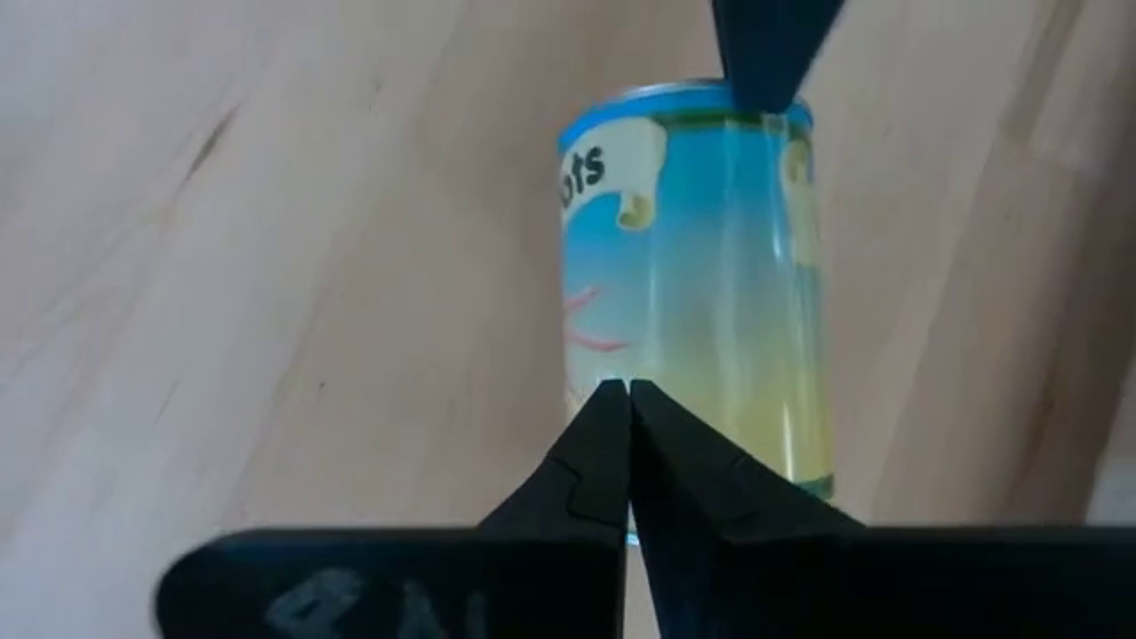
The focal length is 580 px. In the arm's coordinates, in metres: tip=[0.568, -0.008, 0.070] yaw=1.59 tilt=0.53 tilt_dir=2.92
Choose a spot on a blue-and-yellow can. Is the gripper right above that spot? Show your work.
Blue-and-yellow can: pixel (687, 197)
Spot straight below the gripper: (569, 409)
Error right in the image ≈ 0.014 m
Error up in the image ≈ 0.044 m
Image right, in the arm's axes = (cos(yaw), sin(yaw)) = (cos(1.59), sin(1.59)) = (-0.019, 1.000)
Image up, in the arm's axes = (-sin(yaw), cos(yaw)) = (-1.000, -0.019)
Move = error right × image right + error up × image up = 0.014 × (-0.019, 1.000) + 0.044 × (-1.000, -0.019) = (-0.044, 0.013) m
New position = tip + move = (0.568, -0.008) + (-0.044, 0.013) = (0.524, 0.005) m
Length of the move = √((-0.044)² + 0.013²) = 0.046 m
Lined up (within 0.02 m)? 0.046 ≥ 0.02, so no
